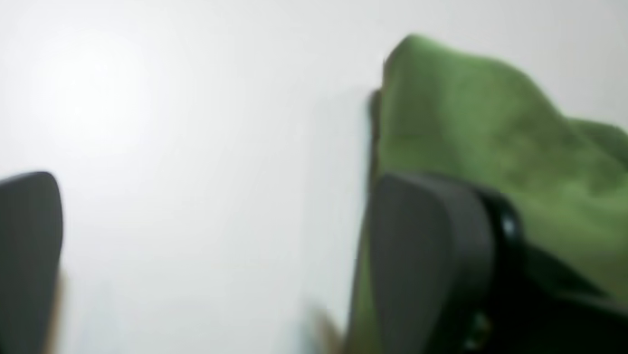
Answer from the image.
### What's the distance to the spot at (124, 186) from the camera position?
5.1 inches from the camera.

### Work out how far the spot at (362, 189) is from the camera's viewpoint.
It's about 6.3 inches away.

### Roughly how far is the spot at (242, 336) from the spot at (124, 186) in the actual scene?
It comes to 2.1 inches.

### Estimate the extra distance from the camera to the spot at (236, 323) compared with the spot at (54, 215).
That's about 1.7 inches.

